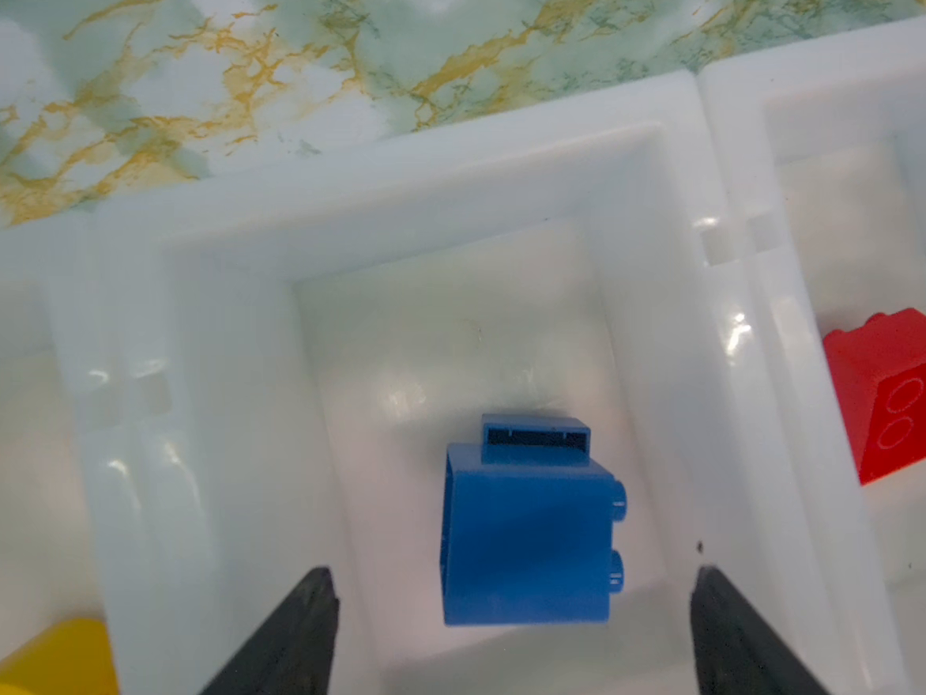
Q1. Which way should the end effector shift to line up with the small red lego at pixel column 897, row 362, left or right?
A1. right

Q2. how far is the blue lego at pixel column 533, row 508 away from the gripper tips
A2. 0.029 m

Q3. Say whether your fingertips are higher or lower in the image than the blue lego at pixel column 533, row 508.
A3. lower

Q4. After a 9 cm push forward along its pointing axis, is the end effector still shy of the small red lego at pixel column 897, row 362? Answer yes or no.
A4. no

